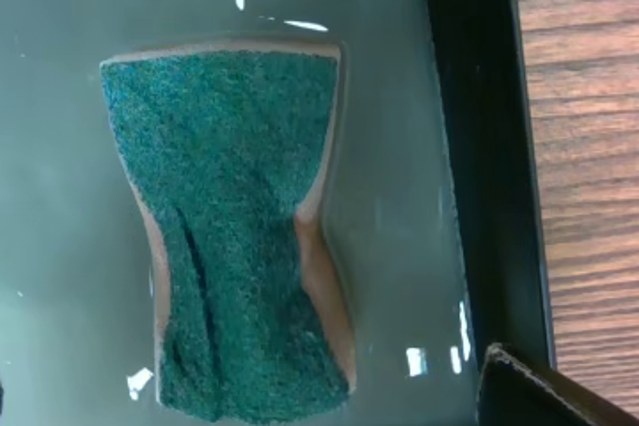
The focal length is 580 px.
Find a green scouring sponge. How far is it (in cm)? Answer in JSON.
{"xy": [219, 105], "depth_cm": 12.5}
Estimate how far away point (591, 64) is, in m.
0.14
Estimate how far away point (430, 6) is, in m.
0.14
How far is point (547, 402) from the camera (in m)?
0.07
